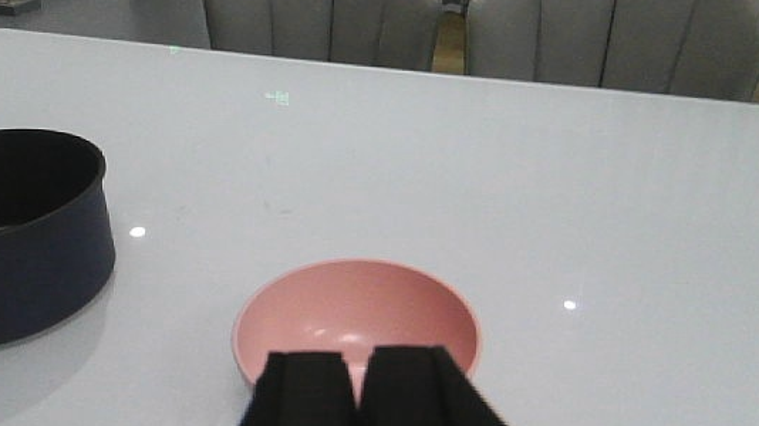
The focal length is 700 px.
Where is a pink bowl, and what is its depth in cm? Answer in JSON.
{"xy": [337, 306], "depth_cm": 43.3}
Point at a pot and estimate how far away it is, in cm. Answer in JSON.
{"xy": [2, 247], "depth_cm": 41.5}
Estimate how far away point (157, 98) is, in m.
0.84
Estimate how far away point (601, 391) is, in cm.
41.7
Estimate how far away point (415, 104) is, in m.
0.82
